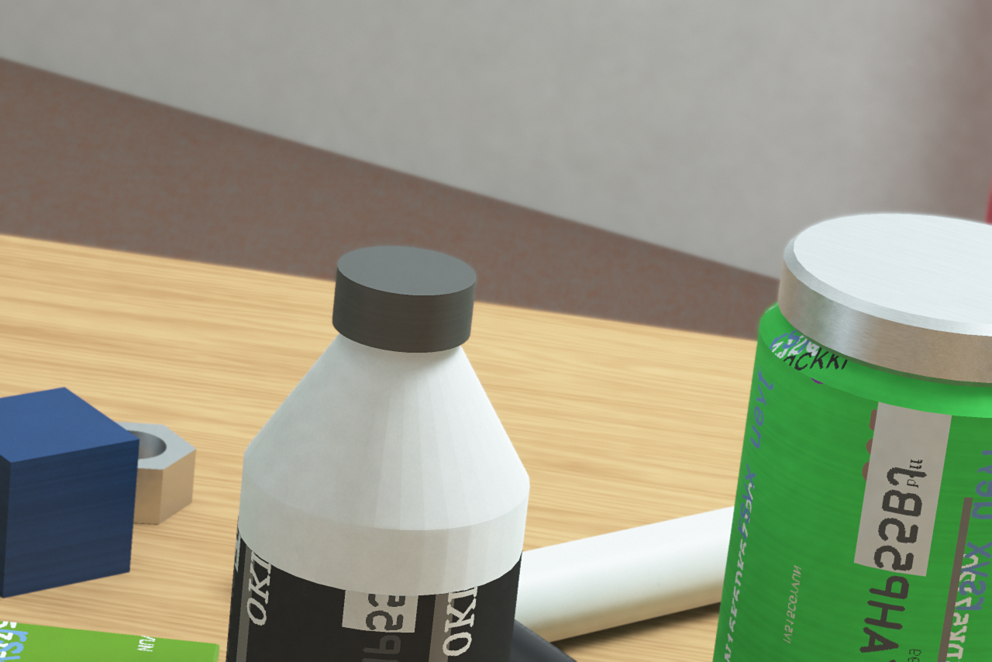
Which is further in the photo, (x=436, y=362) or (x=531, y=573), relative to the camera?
(x=531, y=573)

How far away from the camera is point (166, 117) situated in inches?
140.39

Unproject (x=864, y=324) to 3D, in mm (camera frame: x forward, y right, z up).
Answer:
(791, 81, 1)

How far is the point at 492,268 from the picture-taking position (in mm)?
3255

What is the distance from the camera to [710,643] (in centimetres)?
96.7

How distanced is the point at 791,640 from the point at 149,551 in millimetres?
232

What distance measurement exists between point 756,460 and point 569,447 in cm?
26.4

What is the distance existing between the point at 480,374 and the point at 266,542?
36.8 cm

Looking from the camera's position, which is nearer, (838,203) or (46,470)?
(46,470)

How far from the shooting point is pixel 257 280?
1.190 metres

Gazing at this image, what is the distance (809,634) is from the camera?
81.6cm

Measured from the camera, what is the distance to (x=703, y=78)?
329.2 centimetres

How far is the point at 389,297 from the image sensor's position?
2.474 ft

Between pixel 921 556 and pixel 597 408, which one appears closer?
pixel 921 556

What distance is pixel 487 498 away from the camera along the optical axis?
0.766 m

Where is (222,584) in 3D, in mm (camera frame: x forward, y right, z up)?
(969, -74, -69)

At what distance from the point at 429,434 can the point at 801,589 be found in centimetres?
10.6
